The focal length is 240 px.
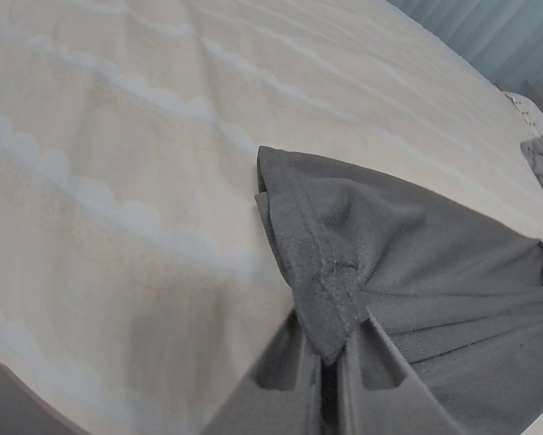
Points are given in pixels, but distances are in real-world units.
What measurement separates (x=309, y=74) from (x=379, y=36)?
1.008 ft

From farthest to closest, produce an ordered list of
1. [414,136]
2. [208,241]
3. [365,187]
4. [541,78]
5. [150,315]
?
[541,78], [414,136], [365,187], [208,241], [150,315]

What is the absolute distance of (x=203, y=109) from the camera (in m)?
0.152

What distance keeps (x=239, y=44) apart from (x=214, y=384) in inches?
9.93

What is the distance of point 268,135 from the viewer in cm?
16.2

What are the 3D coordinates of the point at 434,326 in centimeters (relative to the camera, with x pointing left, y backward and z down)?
(-10.1, -13.0, 7.7)

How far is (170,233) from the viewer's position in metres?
0.118

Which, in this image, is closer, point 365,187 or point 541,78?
point 365,187

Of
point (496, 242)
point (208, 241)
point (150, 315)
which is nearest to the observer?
point (150, 315)

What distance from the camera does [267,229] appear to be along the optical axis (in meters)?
0.127

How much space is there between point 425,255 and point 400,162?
0.308ft

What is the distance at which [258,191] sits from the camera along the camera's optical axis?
142mm

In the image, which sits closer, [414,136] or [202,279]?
[202,279]

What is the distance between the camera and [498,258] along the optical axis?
169 mm

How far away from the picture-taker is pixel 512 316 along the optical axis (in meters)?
0.152

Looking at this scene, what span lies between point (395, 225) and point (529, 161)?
668mm

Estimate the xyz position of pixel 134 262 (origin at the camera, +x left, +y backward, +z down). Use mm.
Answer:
(63, -108, 22)

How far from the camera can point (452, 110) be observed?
314mm

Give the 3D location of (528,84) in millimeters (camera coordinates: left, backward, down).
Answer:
(-1742, -869, -870)

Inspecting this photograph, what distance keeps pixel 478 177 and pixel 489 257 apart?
0.468 ft

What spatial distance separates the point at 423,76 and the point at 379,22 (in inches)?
8.95

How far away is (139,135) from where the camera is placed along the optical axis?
5.16 inches

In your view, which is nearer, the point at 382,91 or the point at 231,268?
the point at 231,268
